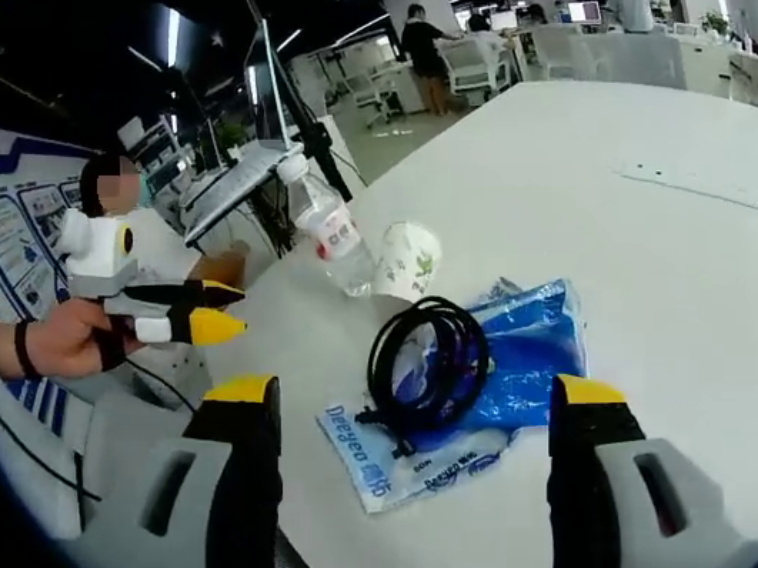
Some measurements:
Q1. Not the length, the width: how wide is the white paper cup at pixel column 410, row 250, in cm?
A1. 5.8 cm.

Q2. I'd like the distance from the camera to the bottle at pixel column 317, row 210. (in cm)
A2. 29.2 cm.

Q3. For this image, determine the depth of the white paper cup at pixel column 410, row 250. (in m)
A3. 0.291 m.

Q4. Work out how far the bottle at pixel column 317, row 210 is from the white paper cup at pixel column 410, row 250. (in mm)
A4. 101 mm.

